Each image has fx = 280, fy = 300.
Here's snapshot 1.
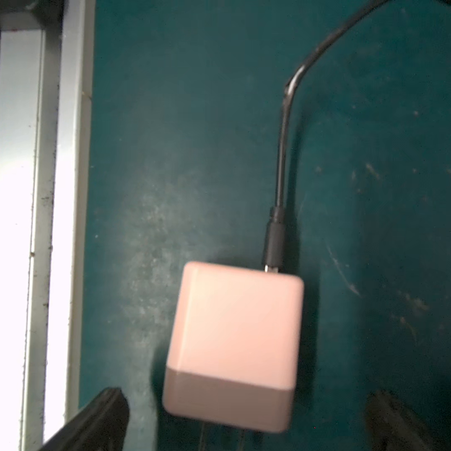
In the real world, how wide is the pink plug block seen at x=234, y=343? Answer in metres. 0.041 metres
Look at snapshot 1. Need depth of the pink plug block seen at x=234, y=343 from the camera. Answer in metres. 0.088 metres
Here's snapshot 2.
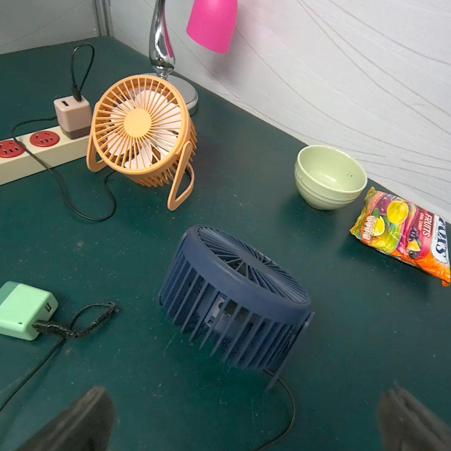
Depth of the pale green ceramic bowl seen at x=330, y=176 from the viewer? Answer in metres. 0.505 metres
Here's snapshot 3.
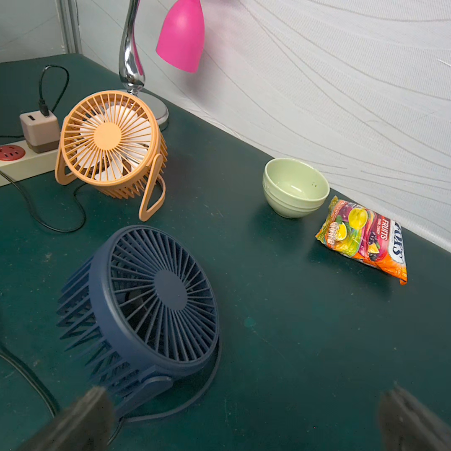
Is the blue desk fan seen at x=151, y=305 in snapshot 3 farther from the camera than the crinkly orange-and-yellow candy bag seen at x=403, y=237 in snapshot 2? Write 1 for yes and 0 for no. 0
